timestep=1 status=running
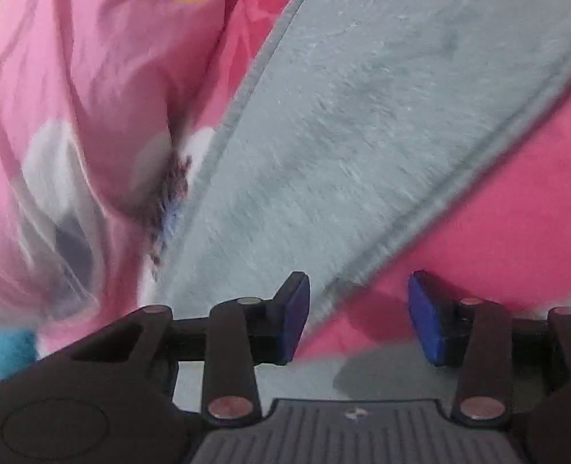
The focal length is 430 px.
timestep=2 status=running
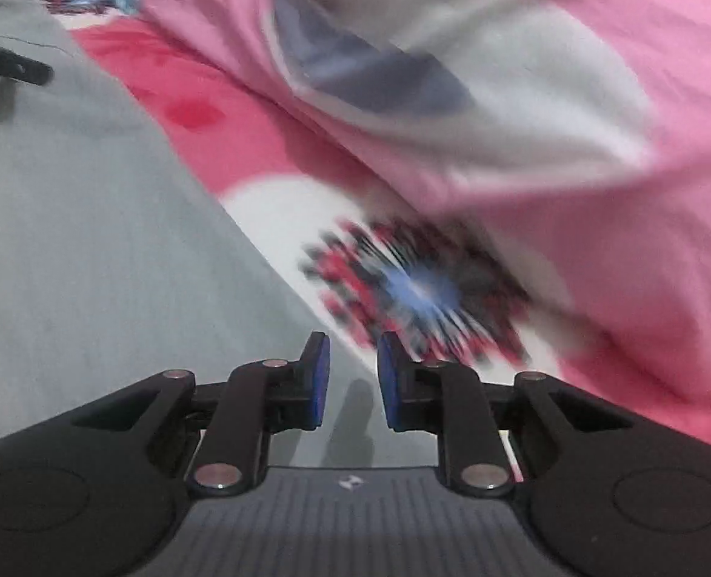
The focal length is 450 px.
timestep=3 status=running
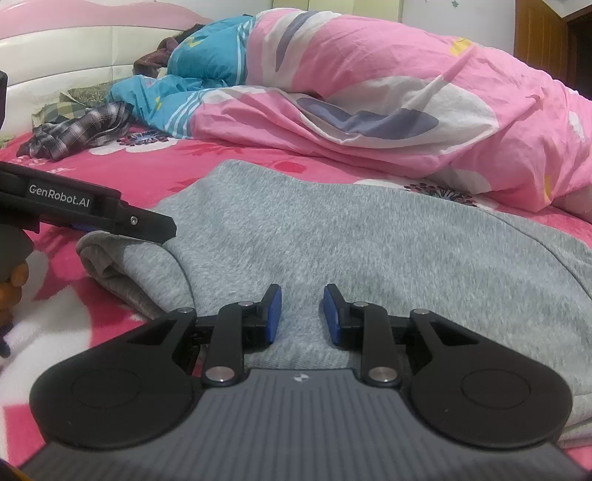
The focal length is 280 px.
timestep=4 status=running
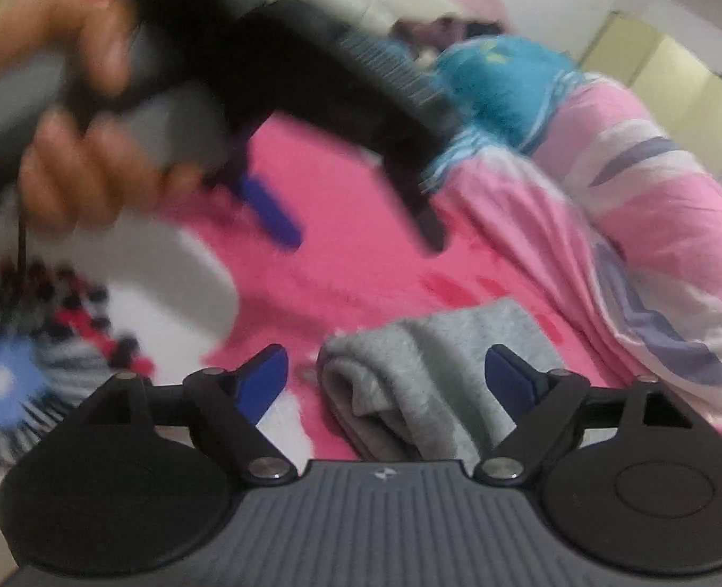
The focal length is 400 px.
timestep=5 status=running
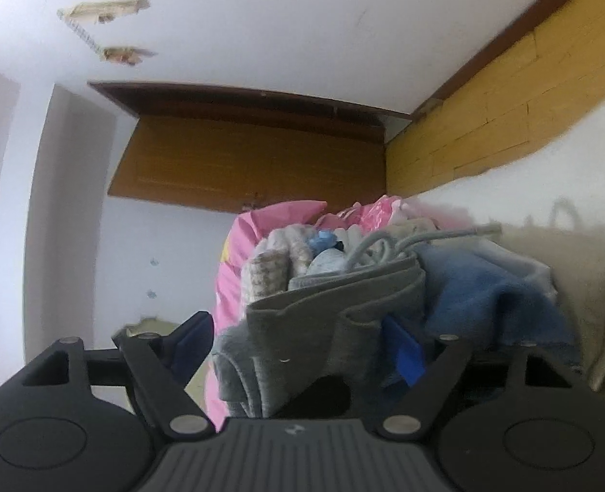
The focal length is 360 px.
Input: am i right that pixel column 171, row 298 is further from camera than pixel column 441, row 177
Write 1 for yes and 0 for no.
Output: 1
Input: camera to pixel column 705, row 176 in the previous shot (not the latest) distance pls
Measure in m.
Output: 0.348 m
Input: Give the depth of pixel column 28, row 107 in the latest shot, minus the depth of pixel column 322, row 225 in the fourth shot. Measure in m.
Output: 1.445 m
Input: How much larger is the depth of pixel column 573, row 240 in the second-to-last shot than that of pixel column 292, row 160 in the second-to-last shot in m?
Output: 0.097 m
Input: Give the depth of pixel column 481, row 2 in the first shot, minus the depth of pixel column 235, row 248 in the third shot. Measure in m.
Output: -0.048 m
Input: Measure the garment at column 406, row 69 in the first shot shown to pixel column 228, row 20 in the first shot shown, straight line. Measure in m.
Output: 0.299 m
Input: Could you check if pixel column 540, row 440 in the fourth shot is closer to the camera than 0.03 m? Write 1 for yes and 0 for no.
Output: 0
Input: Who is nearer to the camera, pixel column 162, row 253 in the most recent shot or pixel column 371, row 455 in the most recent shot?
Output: Pixel column 371, row 455 in the most recent shot
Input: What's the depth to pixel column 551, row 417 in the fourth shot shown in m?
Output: 0.071 m
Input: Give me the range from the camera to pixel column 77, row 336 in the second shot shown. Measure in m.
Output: 0.169 m
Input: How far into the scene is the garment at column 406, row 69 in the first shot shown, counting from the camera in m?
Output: 0.175 m
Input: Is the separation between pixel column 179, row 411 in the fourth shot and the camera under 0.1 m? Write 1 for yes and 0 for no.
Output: 1
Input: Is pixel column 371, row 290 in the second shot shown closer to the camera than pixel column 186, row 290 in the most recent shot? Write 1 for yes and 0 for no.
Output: 1
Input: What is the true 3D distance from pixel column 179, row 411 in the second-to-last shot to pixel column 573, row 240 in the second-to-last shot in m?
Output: 0.505 m
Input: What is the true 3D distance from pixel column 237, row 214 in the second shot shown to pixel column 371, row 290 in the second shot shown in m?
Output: 0.093 m
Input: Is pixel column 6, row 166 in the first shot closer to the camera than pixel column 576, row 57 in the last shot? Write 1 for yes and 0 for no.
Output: 1
